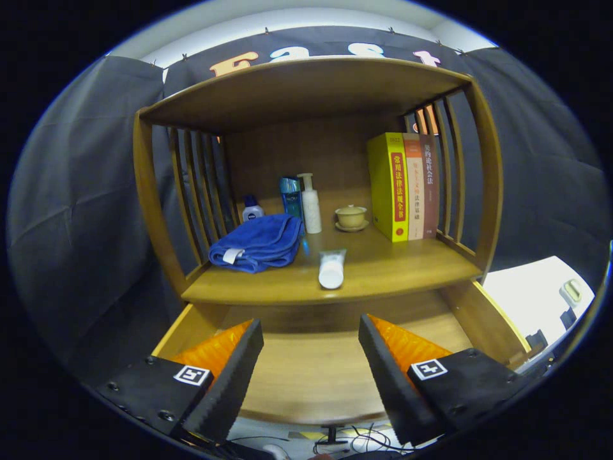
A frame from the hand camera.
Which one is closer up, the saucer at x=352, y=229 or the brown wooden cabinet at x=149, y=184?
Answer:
The brown wooden cabinet, by the look of it.
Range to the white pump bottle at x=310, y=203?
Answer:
Depth: 56.3 cm.
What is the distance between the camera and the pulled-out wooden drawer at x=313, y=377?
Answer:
Approximately 25.8 cm.
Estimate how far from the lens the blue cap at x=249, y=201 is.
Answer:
Its depth is about 58.4 cm.
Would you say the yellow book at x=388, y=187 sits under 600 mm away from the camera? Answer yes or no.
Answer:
Yes.
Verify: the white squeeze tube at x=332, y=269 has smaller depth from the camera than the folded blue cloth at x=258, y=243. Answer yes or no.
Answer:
Yes.
